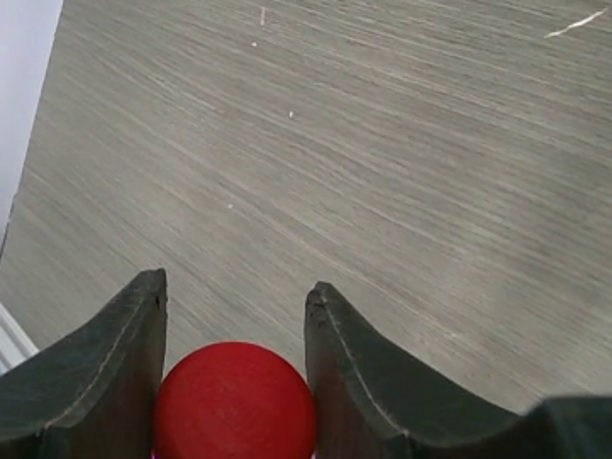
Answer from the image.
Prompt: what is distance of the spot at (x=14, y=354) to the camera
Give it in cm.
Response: It's about 59.7 cm away.

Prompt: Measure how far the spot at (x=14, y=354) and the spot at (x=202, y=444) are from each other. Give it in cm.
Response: Somewhere around 55.2 cm.

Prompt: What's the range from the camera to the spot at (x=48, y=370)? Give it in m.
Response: 0.088 m or so.

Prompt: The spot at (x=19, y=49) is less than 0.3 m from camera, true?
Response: no

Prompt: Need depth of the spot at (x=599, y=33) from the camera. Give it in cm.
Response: It's roughly 28.2 cm from the lens.

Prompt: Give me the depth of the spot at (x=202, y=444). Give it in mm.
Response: About 113 mm from the camera.

